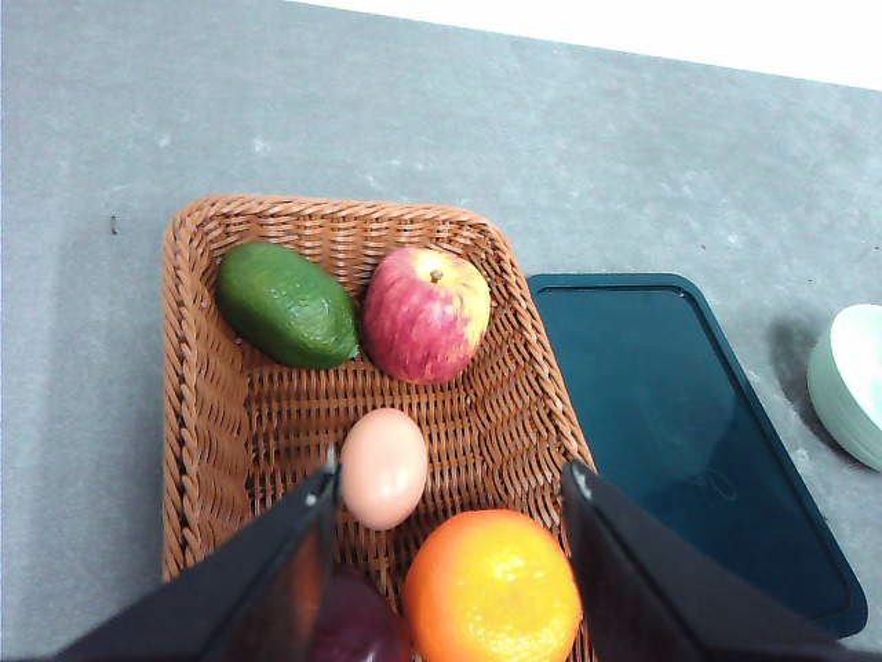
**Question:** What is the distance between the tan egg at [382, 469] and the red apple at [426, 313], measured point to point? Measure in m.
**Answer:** 0.082m

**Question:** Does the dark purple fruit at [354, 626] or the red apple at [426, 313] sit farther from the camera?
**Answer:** the red apple

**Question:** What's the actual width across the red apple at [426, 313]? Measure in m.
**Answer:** 0.069m

